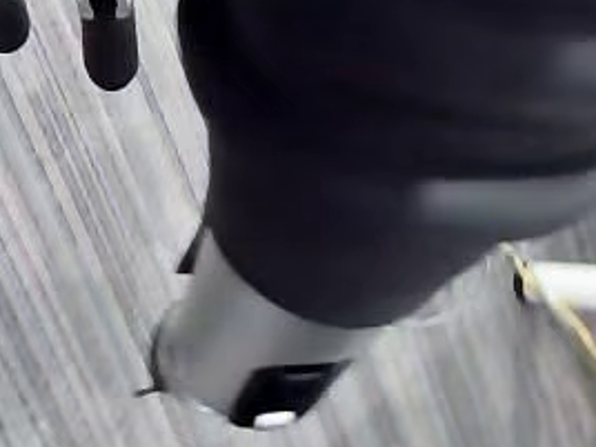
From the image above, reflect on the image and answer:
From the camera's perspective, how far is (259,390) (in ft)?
0.362

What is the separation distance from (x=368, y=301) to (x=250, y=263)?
16 mm

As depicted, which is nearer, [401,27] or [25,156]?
[401,27]

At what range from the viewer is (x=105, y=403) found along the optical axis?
654 millimetres

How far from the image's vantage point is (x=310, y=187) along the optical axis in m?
0.076

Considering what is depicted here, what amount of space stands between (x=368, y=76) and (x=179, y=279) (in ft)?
2.145

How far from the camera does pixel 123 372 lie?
66.5cm

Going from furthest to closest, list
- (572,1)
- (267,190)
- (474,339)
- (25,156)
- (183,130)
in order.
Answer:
(474,339)
(183,130)
(25,156)
(267,190)
(572,1)

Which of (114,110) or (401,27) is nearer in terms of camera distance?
(401,27)

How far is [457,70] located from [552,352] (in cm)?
111.4

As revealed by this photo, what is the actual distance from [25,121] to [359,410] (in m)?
0.541

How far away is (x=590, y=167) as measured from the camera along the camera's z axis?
78 mm

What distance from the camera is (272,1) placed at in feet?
0.207

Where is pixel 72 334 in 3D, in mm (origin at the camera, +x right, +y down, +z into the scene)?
(-216, 107, 625)

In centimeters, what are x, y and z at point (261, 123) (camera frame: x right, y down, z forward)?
(-0.4, -1.1, 7.3)

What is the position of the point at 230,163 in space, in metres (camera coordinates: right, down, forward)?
(-0.008, -0.007, 0.079)

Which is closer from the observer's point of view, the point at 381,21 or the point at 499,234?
the point at 381,21

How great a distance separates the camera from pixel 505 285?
3.384ft

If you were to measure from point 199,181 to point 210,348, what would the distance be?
1.997ft

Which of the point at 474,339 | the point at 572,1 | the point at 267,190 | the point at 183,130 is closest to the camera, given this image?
the point at 572,1

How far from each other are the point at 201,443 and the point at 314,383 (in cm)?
66.4

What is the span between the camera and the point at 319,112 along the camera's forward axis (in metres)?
0.069

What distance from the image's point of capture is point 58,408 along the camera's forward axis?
0.621m
